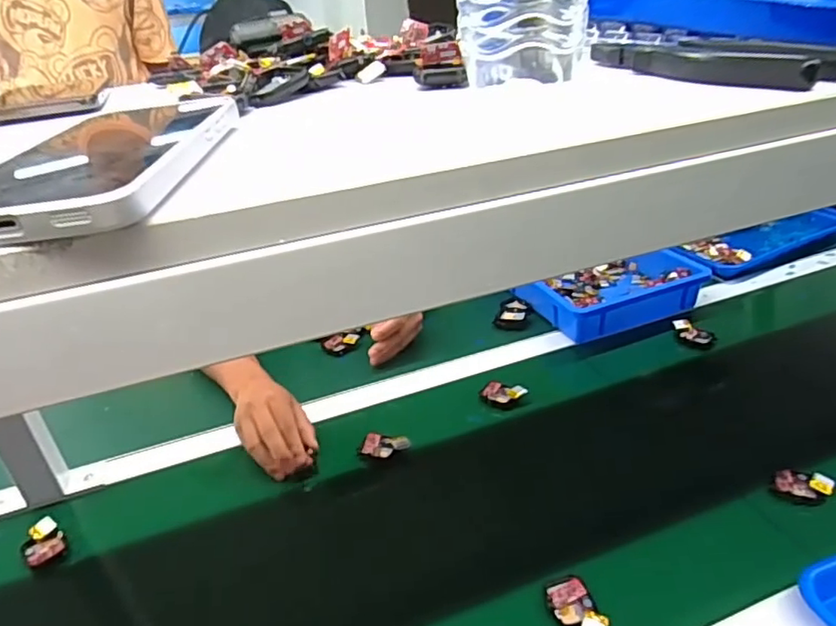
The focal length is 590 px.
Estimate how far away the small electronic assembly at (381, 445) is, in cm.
69.4
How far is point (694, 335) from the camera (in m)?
0.85
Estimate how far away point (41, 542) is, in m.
0.59
